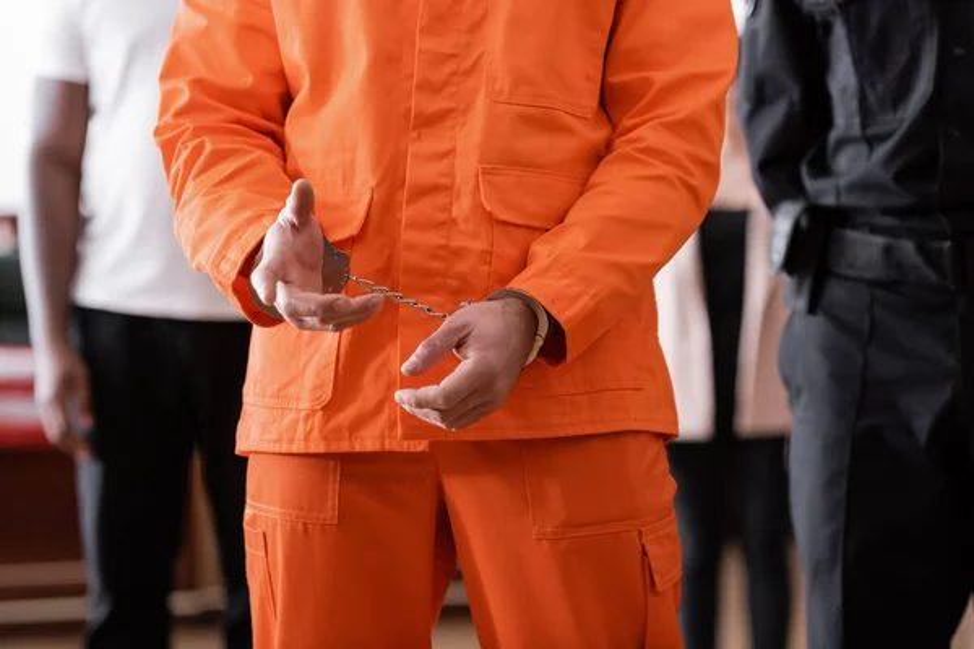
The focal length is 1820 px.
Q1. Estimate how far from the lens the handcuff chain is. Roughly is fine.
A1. 202 centimeters.

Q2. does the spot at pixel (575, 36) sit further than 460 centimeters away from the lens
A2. Nope.

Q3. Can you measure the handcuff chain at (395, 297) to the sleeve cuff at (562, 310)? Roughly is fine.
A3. 19 centimeters.

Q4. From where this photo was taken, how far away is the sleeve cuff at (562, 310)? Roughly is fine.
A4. 198 centimeters.

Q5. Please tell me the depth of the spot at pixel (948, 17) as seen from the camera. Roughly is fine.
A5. 257 centimeters.

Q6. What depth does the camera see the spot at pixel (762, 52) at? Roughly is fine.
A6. 282 centimeters.

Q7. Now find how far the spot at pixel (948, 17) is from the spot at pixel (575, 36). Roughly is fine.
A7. 72 centimeters.

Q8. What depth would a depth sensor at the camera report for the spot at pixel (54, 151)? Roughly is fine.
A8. 299 centimeters.

